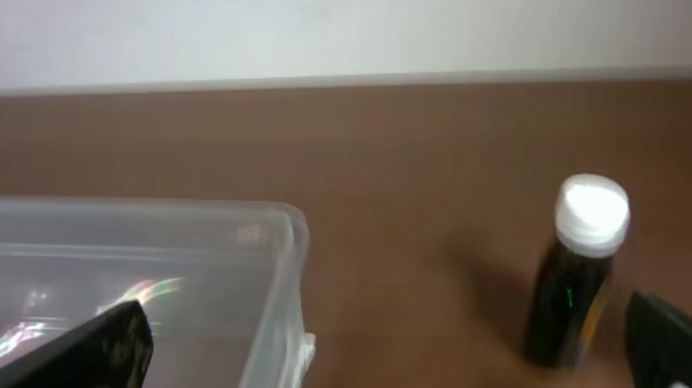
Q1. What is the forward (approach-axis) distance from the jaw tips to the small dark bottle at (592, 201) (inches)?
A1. 4.3 inches

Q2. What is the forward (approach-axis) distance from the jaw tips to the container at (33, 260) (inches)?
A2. 5.9 inches

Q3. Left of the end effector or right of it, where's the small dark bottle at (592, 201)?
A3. right

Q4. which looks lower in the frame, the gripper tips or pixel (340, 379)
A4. pixel (340, 379)

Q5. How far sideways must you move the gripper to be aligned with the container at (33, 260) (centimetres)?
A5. left 20.5 centimetres

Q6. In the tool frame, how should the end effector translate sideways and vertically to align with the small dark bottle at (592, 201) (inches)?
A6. right 4.0 inches / down 1.3 inches

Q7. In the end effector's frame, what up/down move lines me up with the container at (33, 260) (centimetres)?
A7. down 9.9 centimetres

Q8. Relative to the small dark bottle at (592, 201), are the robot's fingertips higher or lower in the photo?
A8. lower

